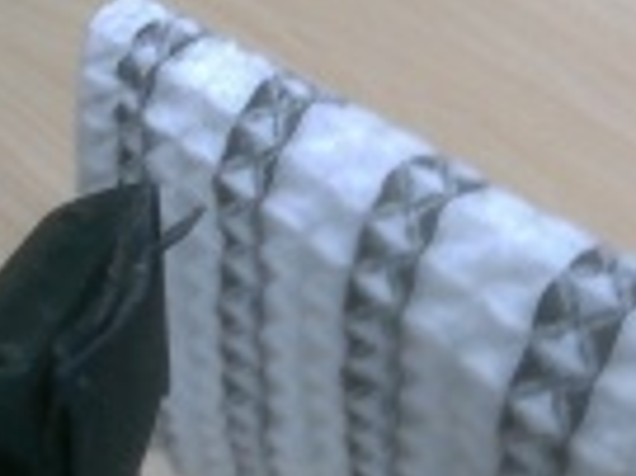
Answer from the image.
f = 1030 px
- the cloth at (398, 303) or the surface at (628, 450) nearer to camera
- Going with the surface at (628, 450).
- Check which of the surface at (181, 412) and the surface at (2, 106) is farther from the camera.
- The surface at (2, 106), by depth.
- The surface at (421, 426) vs the surface at (464, 63): is the first one nearer the camera? Reply YES or NO.
- YES
- Can you tell how far the surface at (346, 172) is from the camera? Report lengths in cm.
- I'd say 17.2cm.
